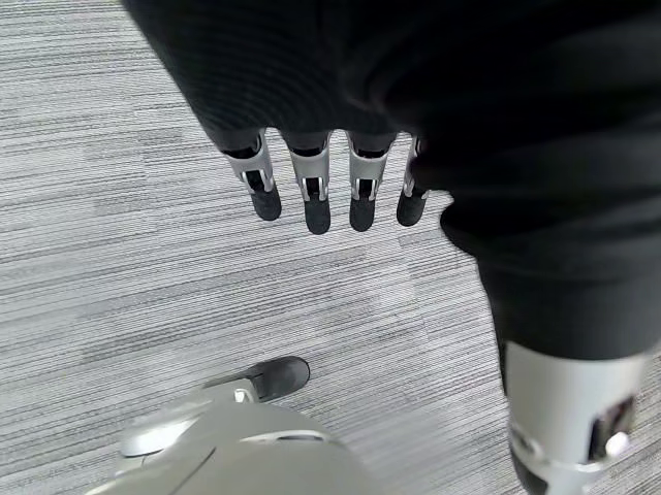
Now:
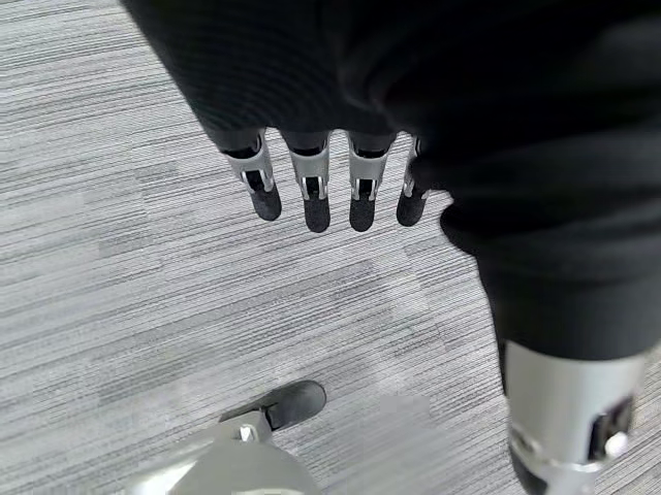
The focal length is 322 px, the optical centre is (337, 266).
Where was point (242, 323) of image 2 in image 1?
[233, 295]
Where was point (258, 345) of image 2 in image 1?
[247, 319]
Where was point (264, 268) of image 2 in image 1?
[260, 244]
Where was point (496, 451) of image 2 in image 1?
[466, 439]
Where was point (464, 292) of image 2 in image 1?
[451, 286]
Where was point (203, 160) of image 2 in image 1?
hidden
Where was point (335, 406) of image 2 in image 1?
[317, 384]
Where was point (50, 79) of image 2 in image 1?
[60, 32]
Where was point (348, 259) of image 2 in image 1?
[343, 243]
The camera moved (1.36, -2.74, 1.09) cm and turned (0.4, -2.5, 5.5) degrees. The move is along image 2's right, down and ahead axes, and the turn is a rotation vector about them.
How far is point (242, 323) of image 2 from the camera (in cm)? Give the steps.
Same point in image 1: (233, 295)
Lens distortion: small
Corrected for the turn = (233, 295) rotated by (-0.4, 2.5, -5.5) degrees = (252, 306)
Parallax in y = 306 − 323 = -17 px
Pixels from centre = 306 − 266 = 40 px
Depth = (focal length × move down − pixels from centre × move ahead) / parallax = (322 × (-2.74) − 40 × 1.09) / (-17) = (-882.28 − 43.6) / (-17) = -925.88 / (-17) = 54.5 cm
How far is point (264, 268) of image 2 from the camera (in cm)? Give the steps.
Same point in image 1: (260, 244)
Lens distortion: small
Corrected for the turn = (260, 244) rotated by (-0.4, 2.5, -5.5) degrees = (273, 253)
Parallax in y = 253 − 268 = -15 px
Pixels from centre = 253 − 266 = -13 px
Depth = (focal length × move down − pixels from centre × move ahead) / parallax = (322 × (-2.74) − (-13) × 1.09) / (-15) = (-882.28 − (-14.17)) / (-15) = -868.11 / (-15) = 57.9 cm
